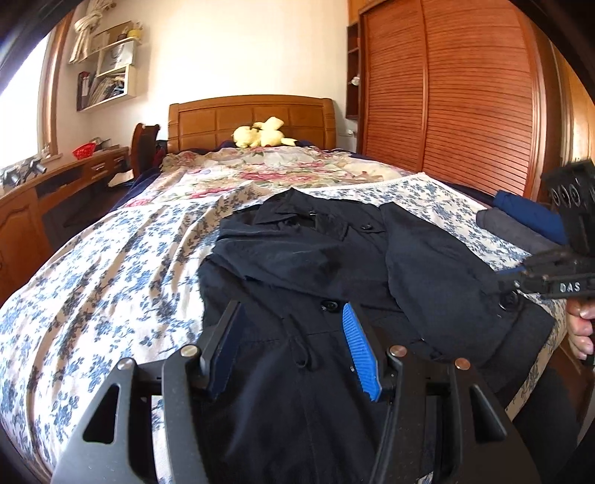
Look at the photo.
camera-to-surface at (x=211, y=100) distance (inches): 61.0
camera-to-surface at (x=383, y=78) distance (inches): 48.8
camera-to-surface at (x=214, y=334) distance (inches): 3.4
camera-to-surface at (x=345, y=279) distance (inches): 13.3
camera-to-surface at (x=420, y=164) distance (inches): 44.9
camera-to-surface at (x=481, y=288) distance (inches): 9.7
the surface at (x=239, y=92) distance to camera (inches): 63.9
